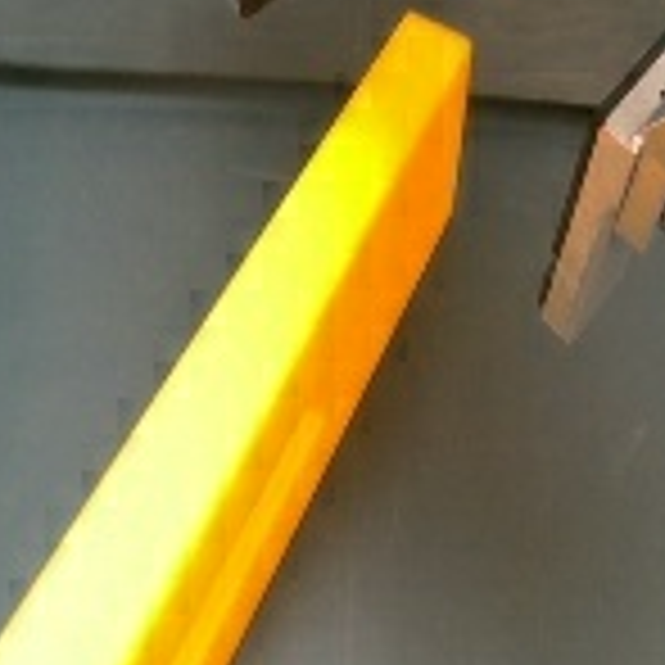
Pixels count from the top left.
The image puts the point at (355, 133) at a depth of 0.17 m.
The point at (563, 33) appears at a camera distance of 0.23 m.
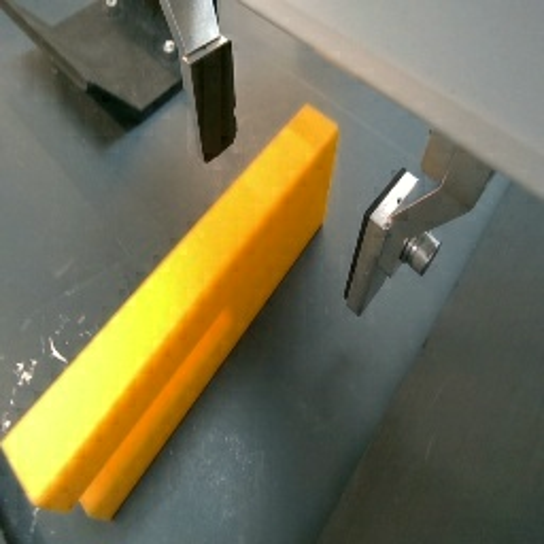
The image puts the point at (98, 22) at a depth of 0.27 m.
The point at (111, 360) appears at a camera distance of 0.11 m.
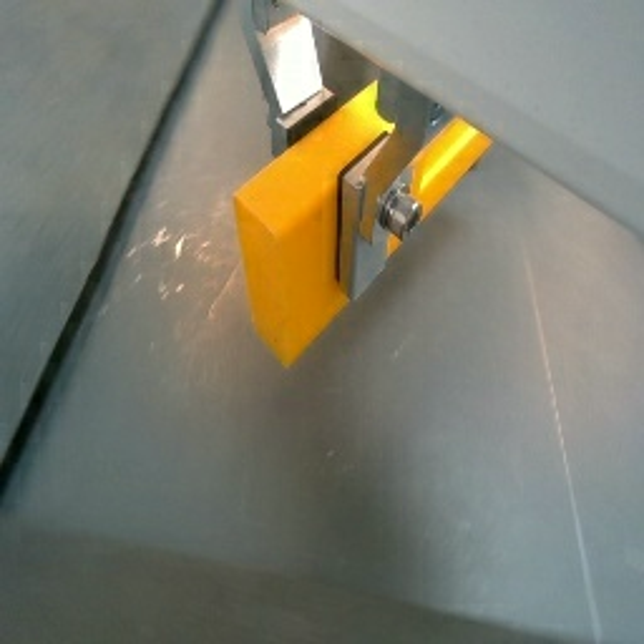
The image puts the point at (625, 373) at a depth of 0.19 m.
The point at (270, 305) appears at a camera distance of 0.14 m.
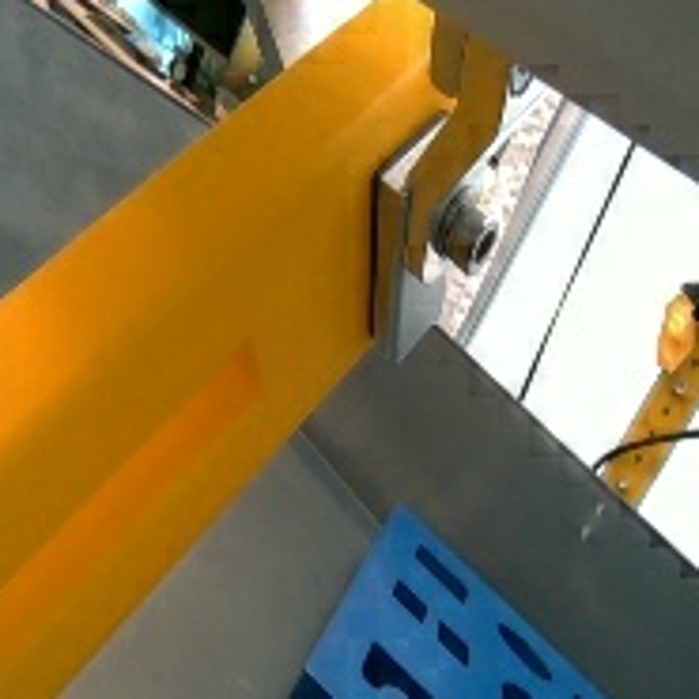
The image puts the point at (496, 534) at a depth of 0.52 m.
The point at (126, 171) appears at a camera distance of 0.50 m.
